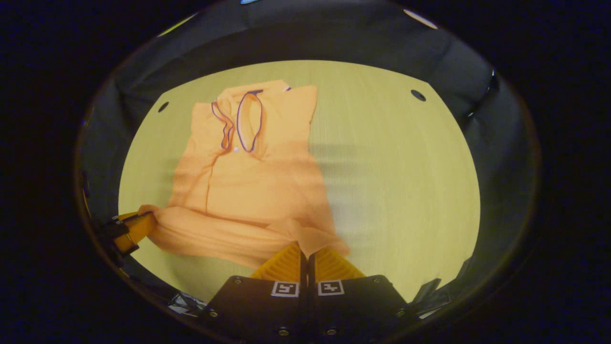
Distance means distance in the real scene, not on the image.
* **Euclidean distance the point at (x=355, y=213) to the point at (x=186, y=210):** 272 mm.
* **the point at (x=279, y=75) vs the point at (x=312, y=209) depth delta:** 117 mm.
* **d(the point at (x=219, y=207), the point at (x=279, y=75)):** 384 mm.
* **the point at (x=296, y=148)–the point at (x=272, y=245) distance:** 165 mm.
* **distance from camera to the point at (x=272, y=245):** 182 mm.
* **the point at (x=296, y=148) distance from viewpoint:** 235 mm.
